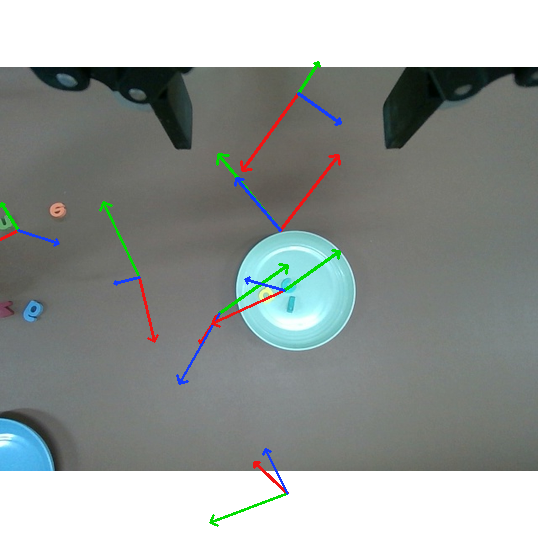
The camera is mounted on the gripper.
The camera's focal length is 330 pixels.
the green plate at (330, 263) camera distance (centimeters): 55.9
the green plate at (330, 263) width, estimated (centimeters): 19.9
